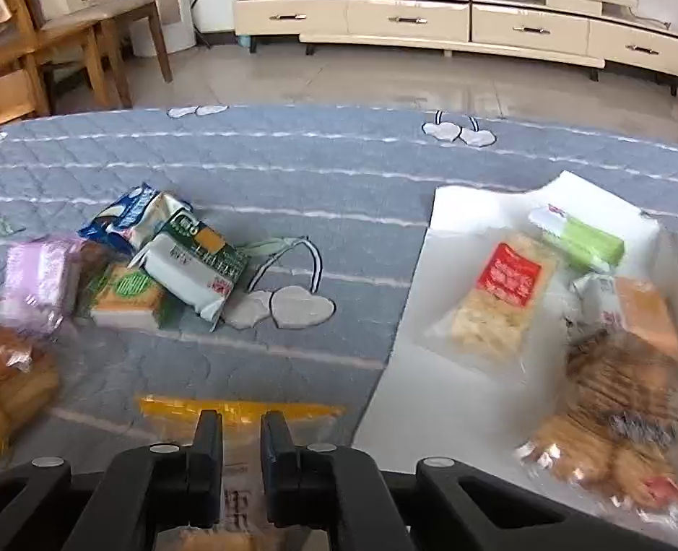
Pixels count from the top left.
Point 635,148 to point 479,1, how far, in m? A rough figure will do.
2.18 meters.
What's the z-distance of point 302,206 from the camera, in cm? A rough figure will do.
40 centimeters.
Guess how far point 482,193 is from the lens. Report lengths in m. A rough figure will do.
0.36 meters.
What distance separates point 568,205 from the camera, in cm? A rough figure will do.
33 centimeters.
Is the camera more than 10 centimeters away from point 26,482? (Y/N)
N.
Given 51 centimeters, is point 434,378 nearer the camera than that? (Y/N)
Y.
